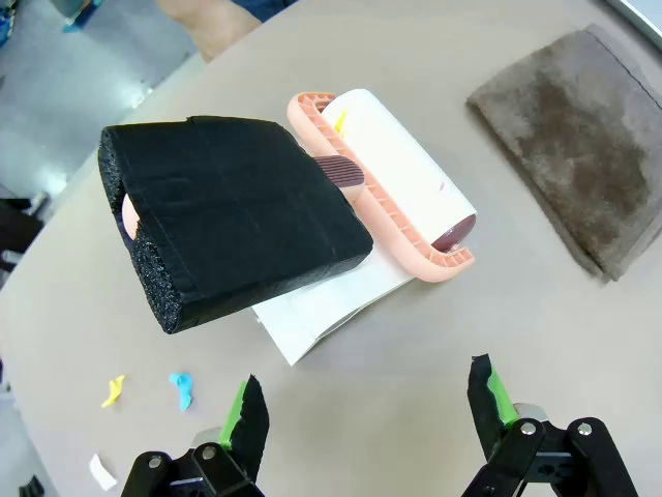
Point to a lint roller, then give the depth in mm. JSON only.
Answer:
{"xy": [409, 181], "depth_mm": 189}

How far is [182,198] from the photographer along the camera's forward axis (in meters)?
0.112

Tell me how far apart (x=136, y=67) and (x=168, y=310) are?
6.099 ft

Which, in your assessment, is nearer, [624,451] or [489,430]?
[489,430]

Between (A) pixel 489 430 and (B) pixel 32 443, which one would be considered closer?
(A) pixel 489 430

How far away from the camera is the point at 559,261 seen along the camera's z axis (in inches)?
8.68

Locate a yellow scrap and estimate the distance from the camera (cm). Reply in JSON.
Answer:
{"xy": [115, 390], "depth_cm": 26.5}

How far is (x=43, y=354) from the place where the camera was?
287 millimetres

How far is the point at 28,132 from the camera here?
1554mm

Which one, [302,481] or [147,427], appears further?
[147,427]

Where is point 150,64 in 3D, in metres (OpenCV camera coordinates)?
(-0.839, -0.876, 1.448)

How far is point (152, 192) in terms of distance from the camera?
107mm

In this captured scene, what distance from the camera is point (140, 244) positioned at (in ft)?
0.333

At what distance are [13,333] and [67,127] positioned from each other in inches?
66.83

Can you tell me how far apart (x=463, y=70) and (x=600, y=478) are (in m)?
0.278

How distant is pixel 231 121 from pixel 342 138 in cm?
7.1

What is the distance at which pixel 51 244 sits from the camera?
12.02 inches

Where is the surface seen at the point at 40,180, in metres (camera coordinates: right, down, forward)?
(-1.464, -0.369, 1.464)

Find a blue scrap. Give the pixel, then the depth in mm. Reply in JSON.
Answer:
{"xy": [181, 390], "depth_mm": 254}

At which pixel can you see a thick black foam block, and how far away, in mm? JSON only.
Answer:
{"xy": [229, 217], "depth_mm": 118}

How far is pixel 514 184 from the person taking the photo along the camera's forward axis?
0.235m
